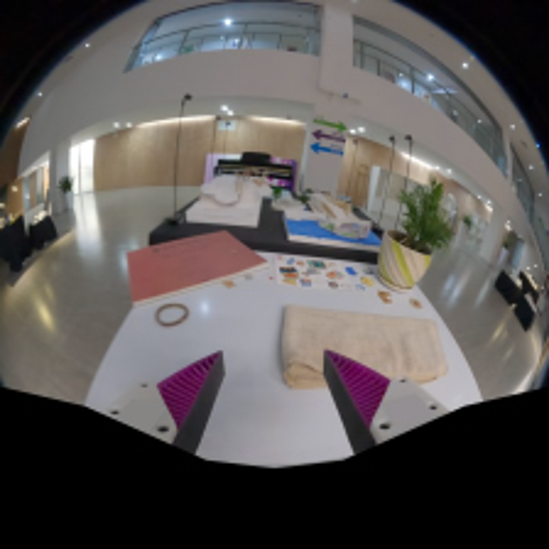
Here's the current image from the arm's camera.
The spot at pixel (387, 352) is two centimetres above the table.
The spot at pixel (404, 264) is ten centimetres above the table.
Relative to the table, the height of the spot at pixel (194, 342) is zero centimetres.
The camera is thirty-one centimetres above the table.
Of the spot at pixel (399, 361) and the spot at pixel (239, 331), the spot at pixel (239, 331) is lower.
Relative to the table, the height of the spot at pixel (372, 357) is two centimetres.
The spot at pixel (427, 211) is twenty-seven centimetres above the table.
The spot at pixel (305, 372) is two centimetres above the table.
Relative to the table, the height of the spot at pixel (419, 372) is two centimetres.
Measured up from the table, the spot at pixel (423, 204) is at twenty-eight centimetres.
